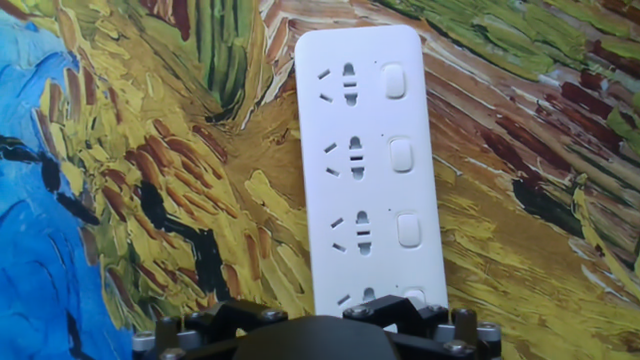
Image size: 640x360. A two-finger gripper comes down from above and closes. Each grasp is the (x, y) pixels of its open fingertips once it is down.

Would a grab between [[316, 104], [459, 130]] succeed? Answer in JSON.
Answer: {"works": false, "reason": "finger_hits_object"}

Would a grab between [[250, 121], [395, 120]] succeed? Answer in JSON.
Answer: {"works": false, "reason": "finger_hits_object"}

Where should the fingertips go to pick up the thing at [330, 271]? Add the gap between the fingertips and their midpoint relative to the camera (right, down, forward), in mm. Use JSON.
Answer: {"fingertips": [[288, 171], [436, 159]], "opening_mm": 90, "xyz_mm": [25, -6, 274]}

